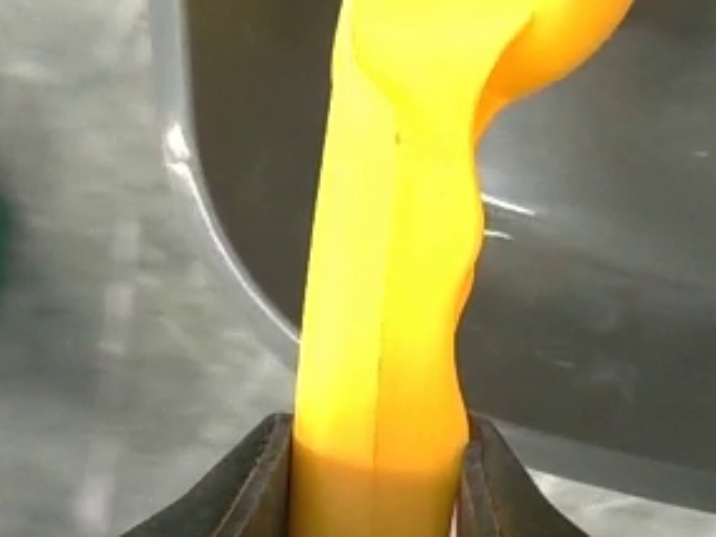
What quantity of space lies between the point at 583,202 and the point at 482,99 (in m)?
0.097

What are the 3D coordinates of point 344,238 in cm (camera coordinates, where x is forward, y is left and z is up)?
(13.1, 0.2, 0.4)

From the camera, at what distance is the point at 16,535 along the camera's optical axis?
0.318 m

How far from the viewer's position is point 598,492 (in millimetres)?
247

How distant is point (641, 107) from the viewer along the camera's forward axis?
21.9 centimetres

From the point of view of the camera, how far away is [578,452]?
184mm

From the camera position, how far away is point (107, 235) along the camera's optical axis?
27.9cm

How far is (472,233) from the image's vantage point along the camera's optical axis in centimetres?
13.3

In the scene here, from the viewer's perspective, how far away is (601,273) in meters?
0.231

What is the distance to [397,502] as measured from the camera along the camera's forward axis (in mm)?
118

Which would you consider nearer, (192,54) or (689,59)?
(192,54)

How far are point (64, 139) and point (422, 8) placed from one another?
164mm

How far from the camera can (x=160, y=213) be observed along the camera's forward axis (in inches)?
10.66

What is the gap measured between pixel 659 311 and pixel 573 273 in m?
0.022

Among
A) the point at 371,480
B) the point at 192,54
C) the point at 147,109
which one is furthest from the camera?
the point at 147,109

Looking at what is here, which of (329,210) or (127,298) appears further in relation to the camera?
(127,298)

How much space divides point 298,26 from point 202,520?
0.477 ft

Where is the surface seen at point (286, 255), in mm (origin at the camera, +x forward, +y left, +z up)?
(211, 15, 2)

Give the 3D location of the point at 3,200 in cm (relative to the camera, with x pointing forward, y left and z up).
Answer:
(28.7, 10.0, 1.9)

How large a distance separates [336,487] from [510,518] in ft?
0.090

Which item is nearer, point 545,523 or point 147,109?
point 545,523

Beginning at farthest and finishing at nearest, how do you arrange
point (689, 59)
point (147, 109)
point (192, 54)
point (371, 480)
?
point (147, 109), point (689, 59), point (192, 54), point (371, 480)

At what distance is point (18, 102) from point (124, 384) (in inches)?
3.29
